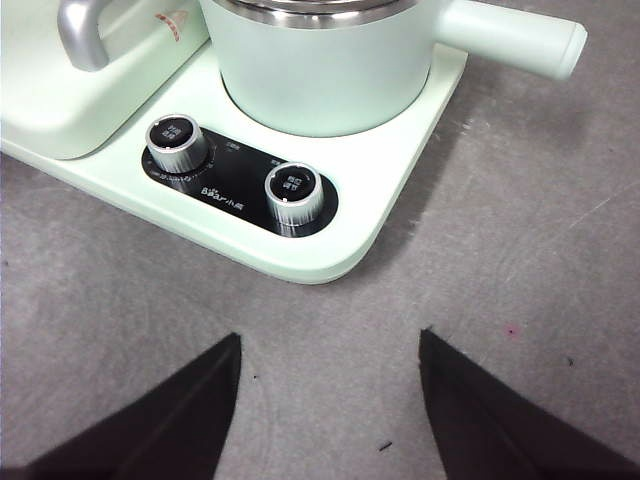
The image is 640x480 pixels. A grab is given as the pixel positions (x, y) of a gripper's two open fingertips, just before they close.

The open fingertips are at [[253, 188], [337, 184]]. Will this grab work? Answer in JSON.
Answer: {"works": true}

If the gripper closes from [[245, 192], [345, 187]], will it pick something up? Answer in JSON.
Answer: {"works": true}

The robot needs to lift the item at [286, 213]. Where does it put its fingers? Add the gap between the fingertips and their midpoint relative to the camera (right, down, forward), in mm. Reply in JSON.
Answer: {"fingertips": [[251, 205], [339, 194]], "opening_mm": 54, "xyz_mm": [-20, -23, 271]}

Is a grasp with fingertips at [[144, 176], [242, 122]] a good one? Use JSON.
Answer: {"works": false, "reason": "blocked"}

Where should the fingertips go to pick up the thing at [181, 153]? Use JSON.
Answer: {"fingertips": [[145, 163], [215, 139]]}

